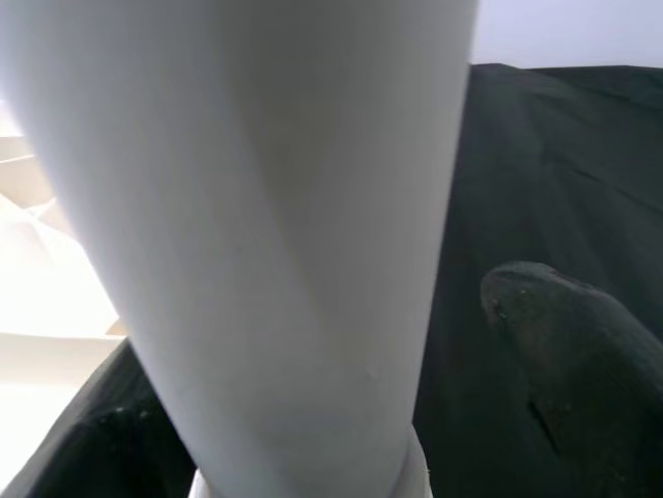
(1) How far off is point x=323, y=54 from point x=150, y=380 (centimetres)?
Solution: 5.3
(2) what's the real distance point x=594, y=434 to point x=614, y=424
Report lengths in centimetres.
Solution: 0.5
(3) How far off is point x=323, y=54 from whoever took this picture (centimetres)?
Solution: 4.1
